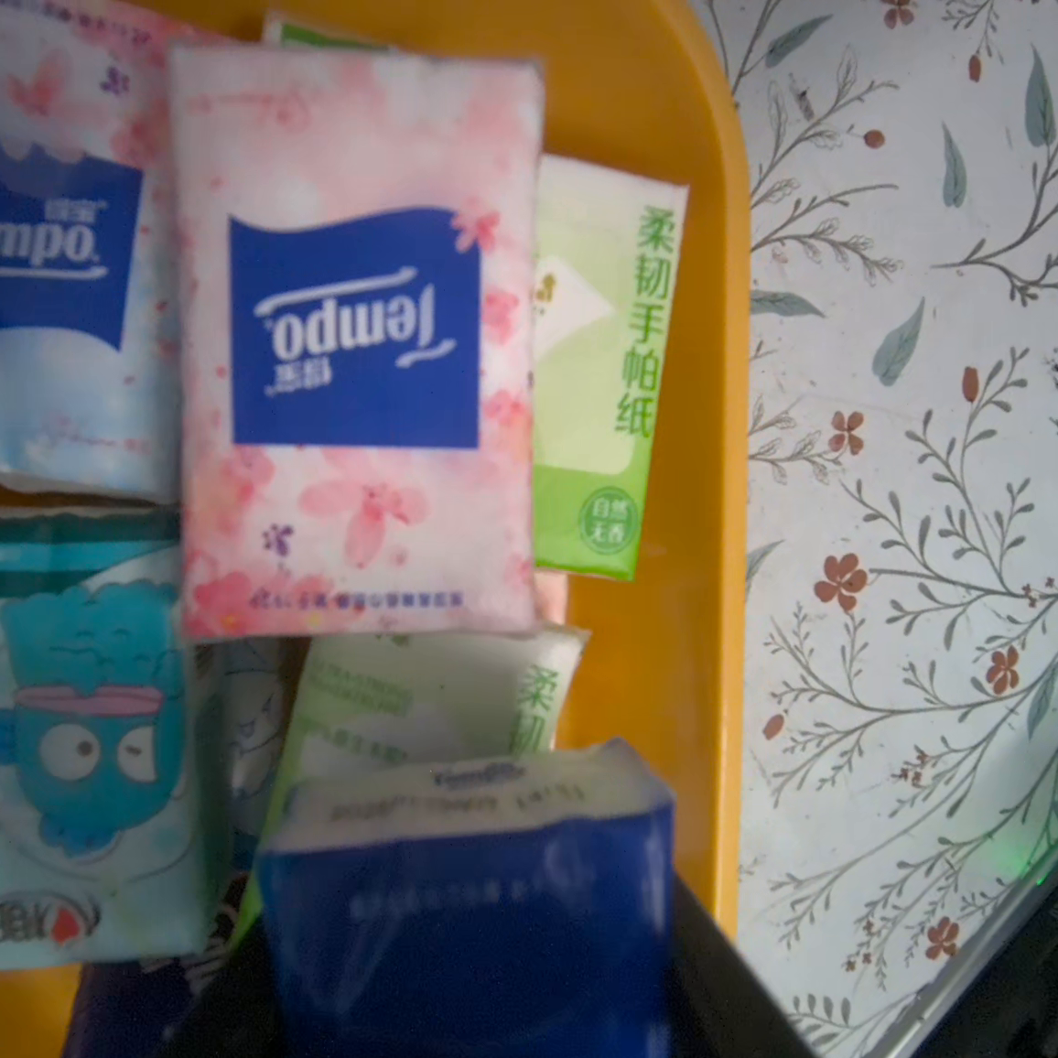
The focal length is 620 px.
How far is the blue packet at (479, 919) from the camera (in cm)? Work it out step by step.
Physical span ≈ 4.3 cm
Opposite edges: (265, 919), (669, 919)
Span in the image = 669 − 265 = 404 px
Distance = focal length × physical span / span in the image = 620 × 4.3 / 404 = 6.6 cm
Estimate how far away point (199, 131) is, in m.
0.079
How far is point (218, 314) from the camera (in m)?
0.080
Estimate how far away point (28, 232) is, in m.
0.093
